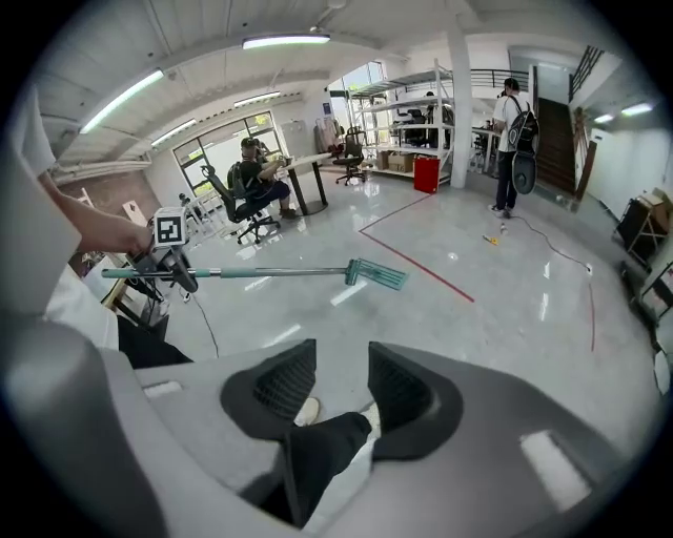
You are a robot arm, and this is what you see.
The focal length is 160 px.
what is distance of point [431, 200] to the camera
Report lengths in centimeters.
181.3 cm

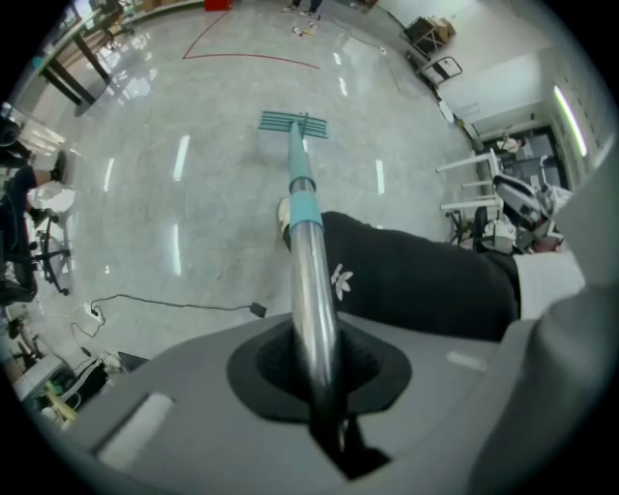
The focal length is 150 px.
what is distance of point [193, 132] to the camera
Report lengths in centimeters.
57.0 cm

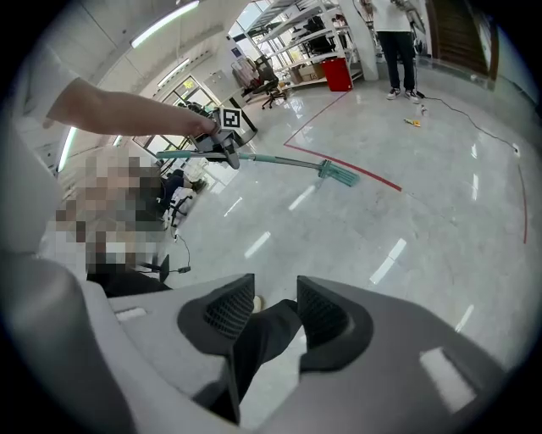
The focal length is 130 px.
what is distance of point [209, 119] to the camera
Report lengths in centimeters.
28.8 cm

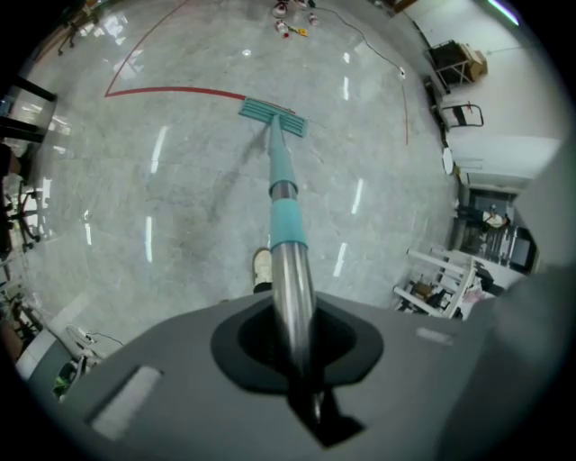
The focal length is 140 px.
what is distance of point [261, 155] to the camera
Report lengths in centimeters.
57.2 cm

